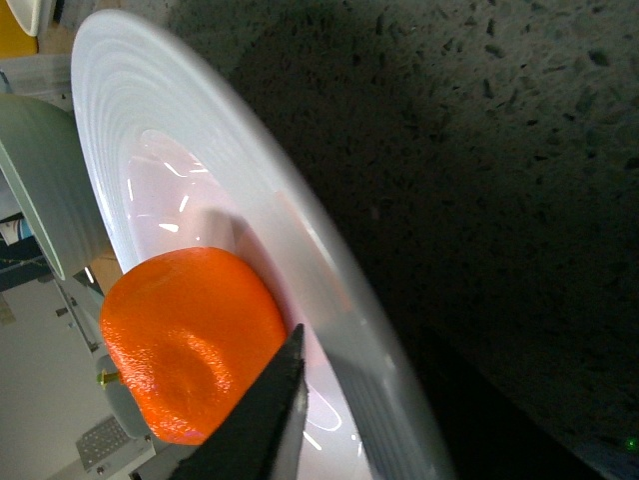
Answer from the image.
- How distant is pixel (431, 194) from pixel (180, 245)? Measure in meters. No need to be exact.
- about 0.13 m
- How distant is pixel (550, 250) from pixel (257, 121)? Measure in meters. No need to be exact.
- about 0.06 m
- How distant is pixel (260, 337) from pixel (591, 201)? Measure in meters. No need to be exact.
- about 0.10 m
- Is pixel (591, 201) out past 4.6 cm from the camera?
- yes
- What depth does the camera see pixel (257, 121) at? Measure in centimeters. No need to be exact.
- about 7 cm
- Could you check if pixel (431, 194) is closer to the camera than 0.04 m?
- no
